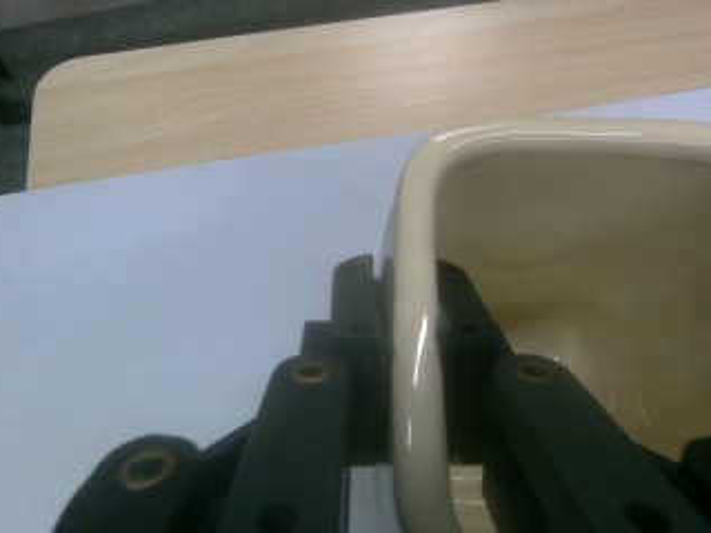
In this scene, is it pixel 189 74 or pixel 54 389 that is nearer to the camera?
pixel 54 389

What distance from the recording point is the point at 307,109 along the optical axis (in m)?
0.253

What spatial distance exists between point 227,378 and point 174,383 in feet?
0.063

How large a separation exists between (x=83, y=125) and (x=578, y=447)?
0.885ft

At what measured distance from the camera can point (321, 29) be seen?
276 millimetres

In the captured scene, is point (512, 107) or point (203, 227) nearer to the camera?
point (203, 227)

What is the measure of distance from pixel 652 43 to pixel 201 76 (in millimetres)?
258

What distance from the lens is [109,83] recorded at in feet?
0.842

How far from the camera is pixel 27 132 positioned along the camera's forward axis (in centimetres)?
107.6

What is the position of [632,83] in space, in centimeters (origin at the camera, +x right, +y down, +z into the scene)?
(15.3, -10.2, 26.8)

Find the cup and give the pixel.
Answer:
(412, 367)

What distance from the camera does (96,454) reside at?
0.537ft

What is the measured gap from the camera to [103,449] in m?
0.164

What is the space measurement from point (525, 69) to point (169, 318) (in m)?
0.227

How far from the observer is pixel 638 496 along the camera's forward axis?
0.157 ft

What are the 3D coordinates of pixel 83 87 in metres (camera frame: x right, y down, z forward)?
(-0.146, -0.096, 0.255)

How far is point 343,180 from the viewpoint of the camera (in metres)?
0.210

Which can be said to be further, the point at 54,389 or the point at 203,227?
the point at 203,227
